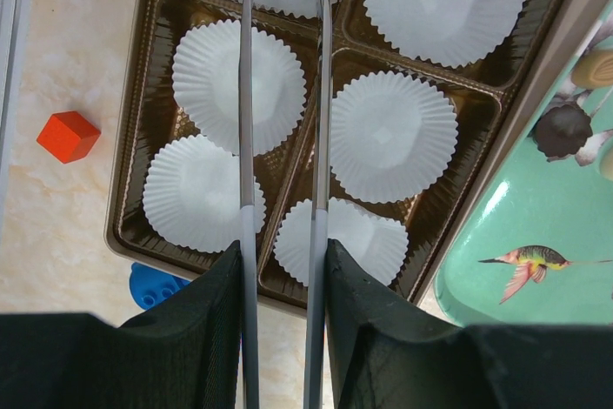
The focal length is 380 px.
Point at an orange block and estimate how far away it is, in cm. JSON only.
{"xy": [69, 135], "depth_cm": 25.2}
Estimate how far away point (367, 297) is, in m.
0.089
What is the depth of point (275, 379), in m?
0.328
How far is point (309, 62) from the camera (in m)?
0.214
